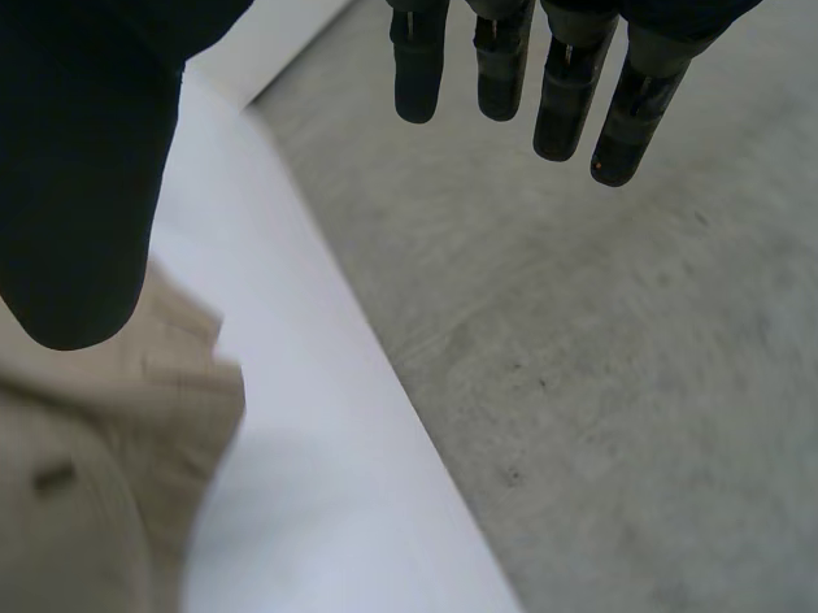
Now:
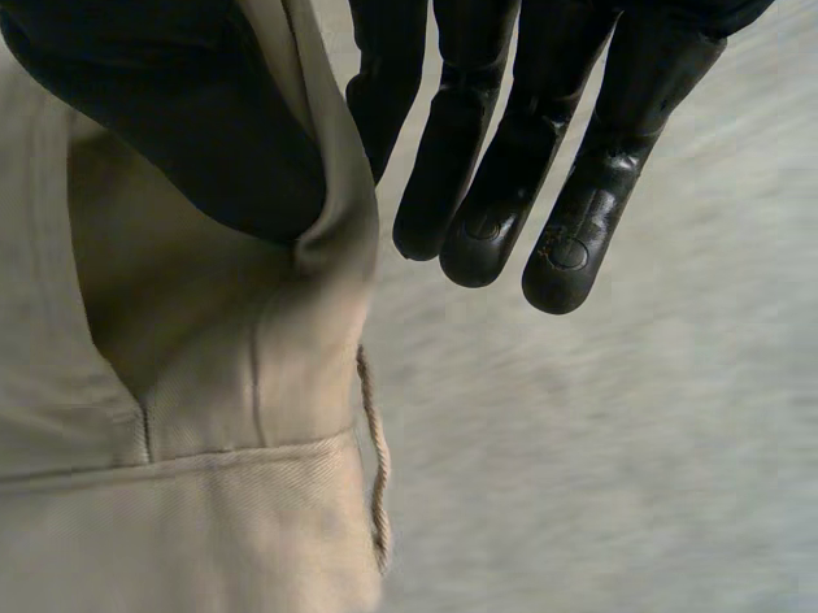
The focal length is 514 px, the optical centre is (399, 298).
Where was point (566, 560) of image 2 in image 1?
out of view
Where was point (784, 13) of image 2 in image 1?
out of view
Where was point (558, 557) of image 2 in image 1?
out of view
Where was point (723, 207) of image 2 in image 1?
out of view
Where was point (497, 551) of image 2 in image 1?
out of view
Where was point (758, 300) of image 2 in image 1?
out of view
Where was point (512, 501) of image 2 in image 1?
out of view
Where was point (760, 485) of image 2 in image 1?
out of view
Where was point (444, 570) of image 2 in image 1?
out of view
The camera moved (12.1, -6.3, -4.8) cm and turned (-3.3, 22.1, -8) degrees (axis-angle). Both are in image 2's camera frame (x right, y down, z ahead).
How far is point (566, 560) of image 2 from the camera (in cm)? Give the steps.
Match in image 1: out of view, so can't triangulate
Depth ≈ 62.7 cm
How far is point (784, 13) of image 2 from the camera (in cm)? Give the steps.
Match in image 1: out of view, so can't triangulate
Depth ≈ 64.9 cm
